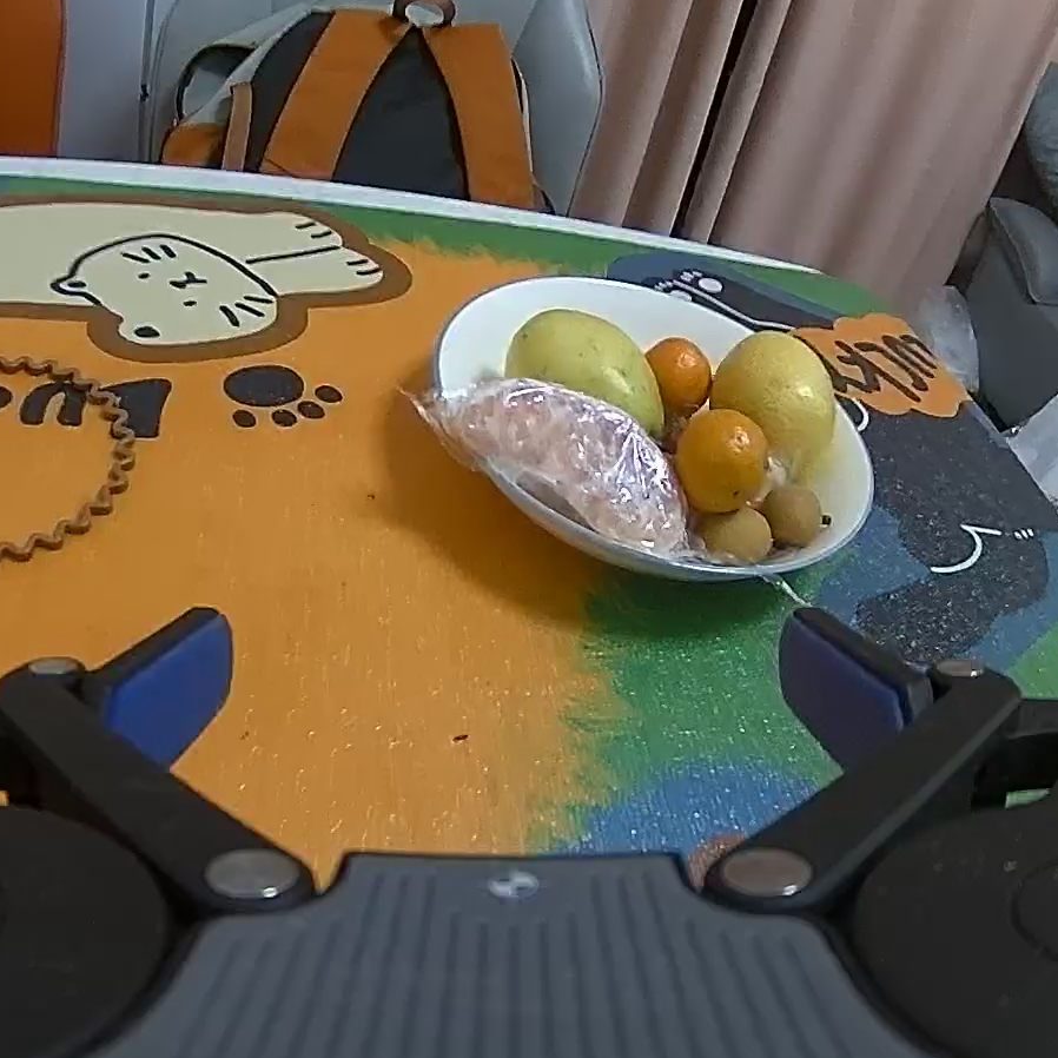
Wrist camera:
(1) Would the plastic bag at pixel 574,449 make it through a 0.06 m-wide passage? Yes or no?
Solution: yes
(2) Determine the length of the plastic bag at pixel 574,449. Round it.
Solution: 0.10 m
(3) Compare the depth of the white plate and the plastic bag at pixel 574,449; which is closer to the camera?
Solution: the plastic bag
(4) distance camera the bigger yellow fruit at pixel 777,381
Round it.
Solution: 0.38 m
